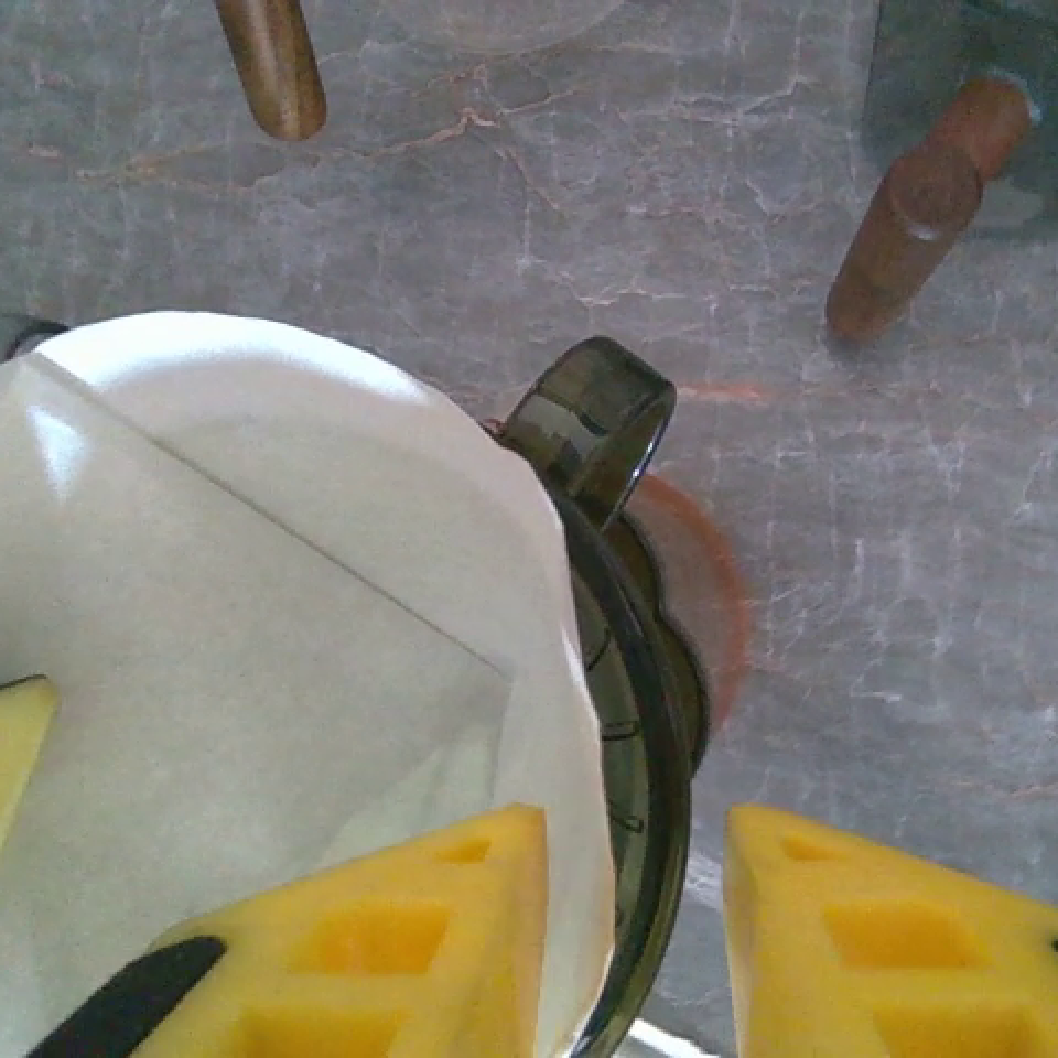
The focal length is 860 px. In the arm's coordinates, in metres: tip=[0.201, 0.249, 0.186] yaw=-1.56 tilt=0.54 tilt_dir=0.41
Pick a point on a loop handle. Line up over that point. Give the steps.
Loop handle: at (594, 419)
Spot straight below the gripper: (662, 810)
Gap right in the picture ≈ -0.010 m
Gap up in the picture ≈ 0.050 m
Picture right, in the arm's axes = (cos(yaw), sin(yaw)) = (cos(-1.56), sin(-1.56)) = (0.011, -1.000)
Picture up, in the arm's axes = (-sin(yaw), cos(yaw)) = (1.000, 0.011)
Move = gap right * picture right + gap up * picture up = -0.010 * (0.011, -1.000) + 0.050 * (1.000, 0.011) = (0.050, 0.011) m
New position = tip + move = (0.201, 0.249) + (0.050, 0.011) = (0.251, 0.260) m
Distance to move = sqrt(0.050^2 + 0.011^2) = 0.051 m
Already lined up (within 0.02 m)? 0.051 >= 0.02, so no
